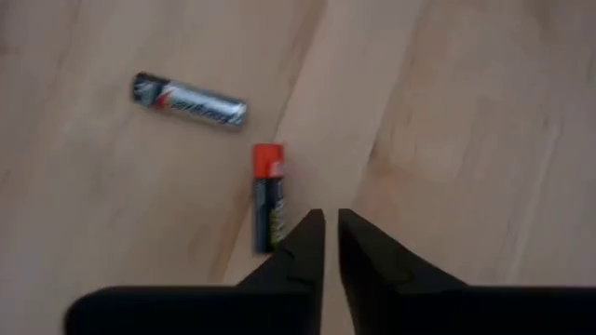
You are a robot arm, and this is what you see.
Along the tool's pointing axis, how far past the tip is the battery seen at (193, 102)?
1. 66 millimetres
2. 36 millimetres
2
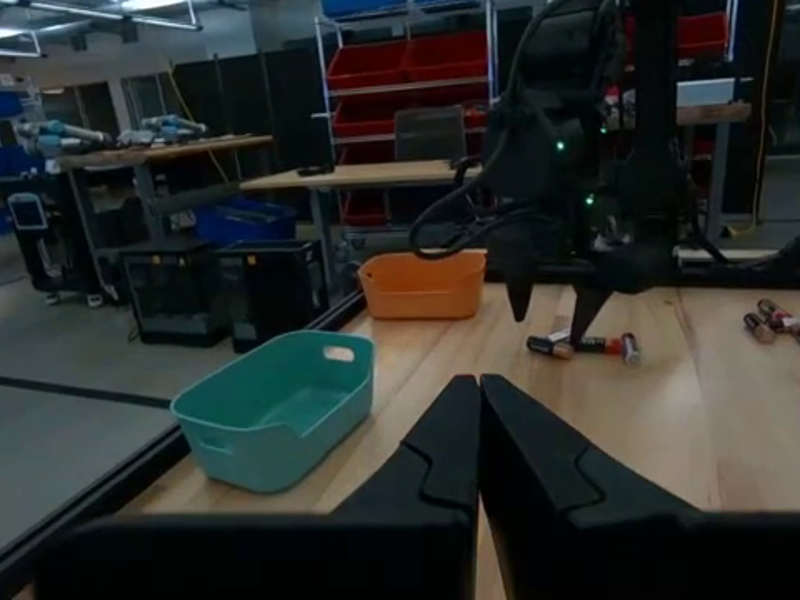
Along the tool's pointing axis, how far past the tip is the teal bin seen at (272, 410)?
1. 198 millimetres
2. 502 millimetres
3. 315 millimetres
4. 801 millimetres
3
